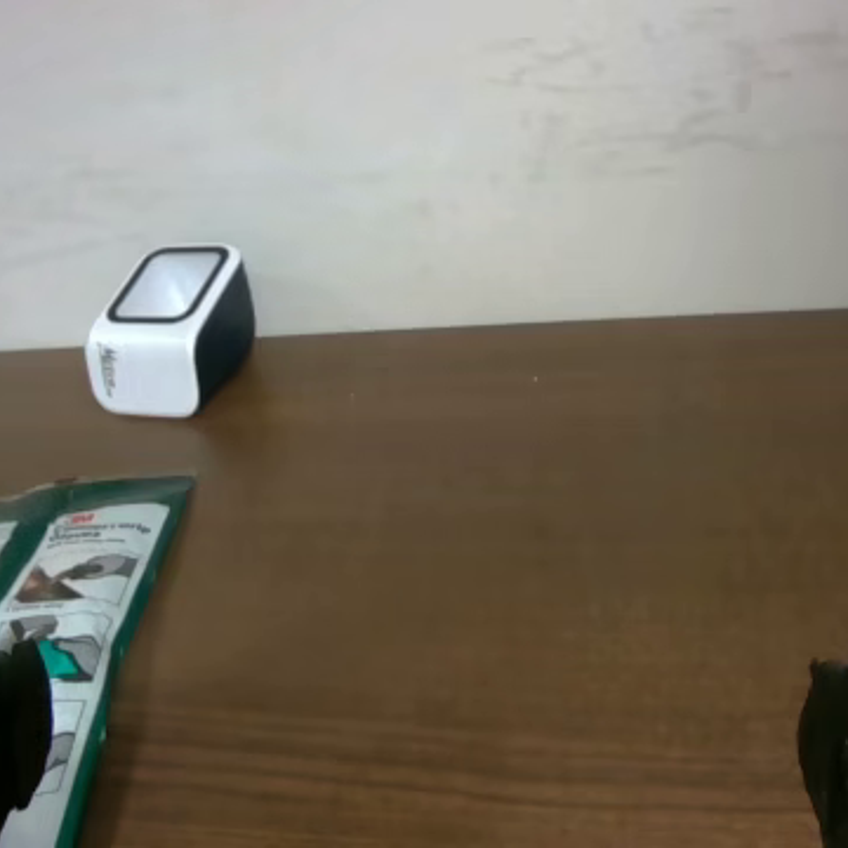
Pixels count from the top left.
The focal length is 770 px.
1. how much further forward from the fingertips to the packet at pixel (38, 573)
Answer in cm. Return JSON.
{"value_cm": 23.3}
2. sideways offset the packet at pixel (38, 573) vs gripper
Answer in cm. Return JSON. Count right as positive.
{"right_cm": -18.0}
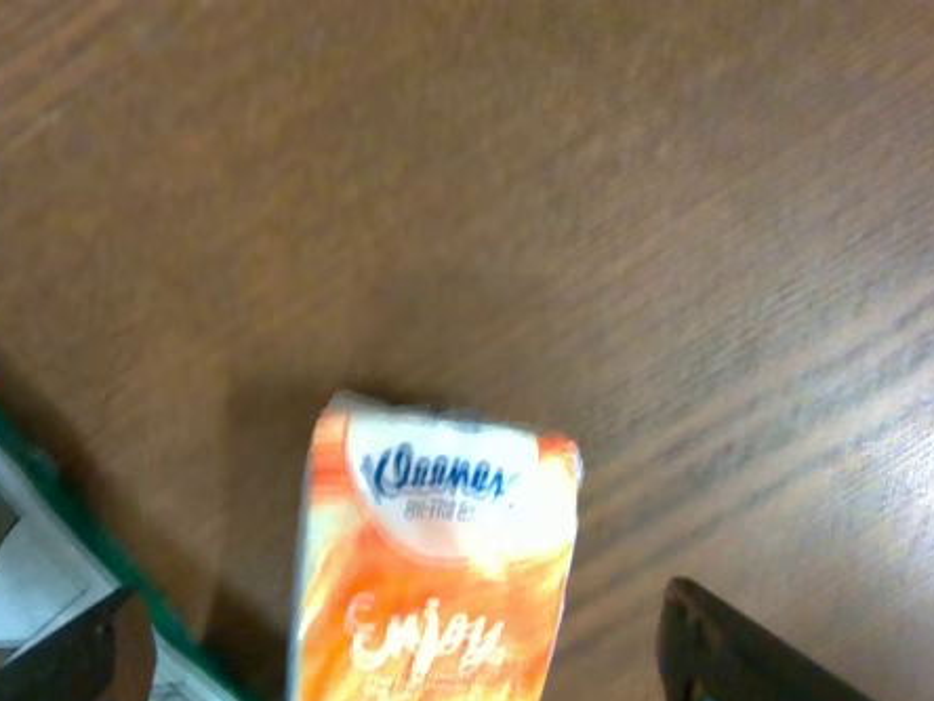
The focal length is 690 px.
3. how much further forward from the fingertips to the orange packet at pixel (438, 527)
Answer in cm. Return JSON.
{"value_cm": 3.2}
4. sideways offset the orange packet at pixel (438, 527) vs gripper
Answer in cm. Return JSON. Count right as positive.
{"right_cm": 0.6}
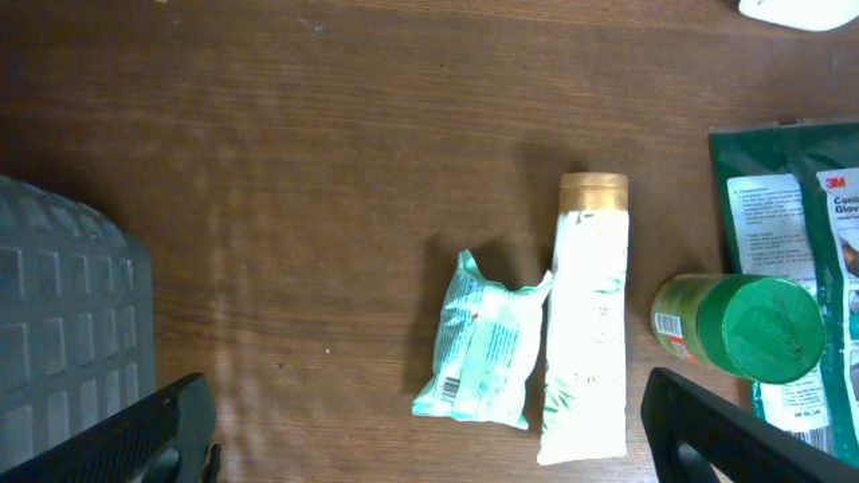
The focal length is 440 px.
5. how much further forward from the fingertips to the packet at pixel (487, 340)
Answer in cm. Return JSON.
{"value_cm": 17.8}
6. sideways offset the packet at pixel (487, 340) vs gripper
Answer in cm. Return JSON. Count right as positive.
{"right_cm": 4.1}
